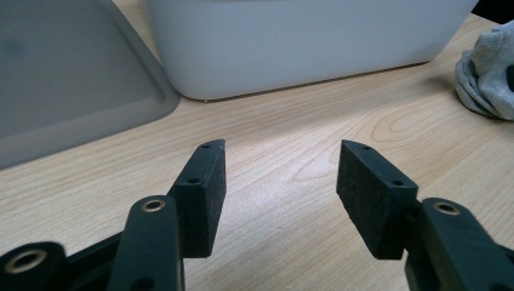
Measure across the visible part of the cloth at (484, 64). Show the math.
Physical span ≈ 7.0 cm
Endpoints: (484, 33), (484, 115)
Span in pixels = 115 - 33 = 82 px
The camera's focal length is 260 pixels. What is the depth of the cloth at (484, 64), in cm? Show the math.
Depth = focal length × physical span / span in pixels = 260 × 7.0 / 82 = 22.2 cm
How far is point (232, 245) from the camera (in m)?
0.129
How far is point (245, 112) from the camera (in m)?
0.198
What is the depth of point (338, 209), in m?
0.151
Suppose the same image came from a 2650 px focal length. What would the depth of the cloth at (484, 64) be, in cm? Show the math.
Depth = focal length × physical span / span in pixels = 2650 × 7.0 / 82 = 226.2 cm
